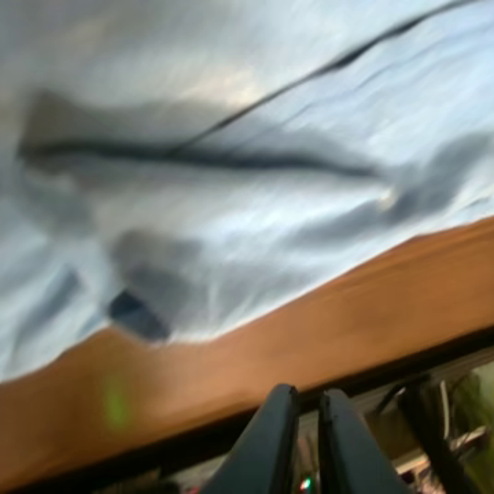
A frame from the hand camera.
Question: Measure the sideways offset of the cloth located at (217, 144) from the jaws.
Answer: Left: 0.030 meters.

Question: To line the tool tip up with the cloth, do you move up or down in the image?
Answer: Up.

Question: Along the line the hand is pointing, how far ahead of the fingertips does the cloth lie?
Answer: Approx. 0.076 meters.

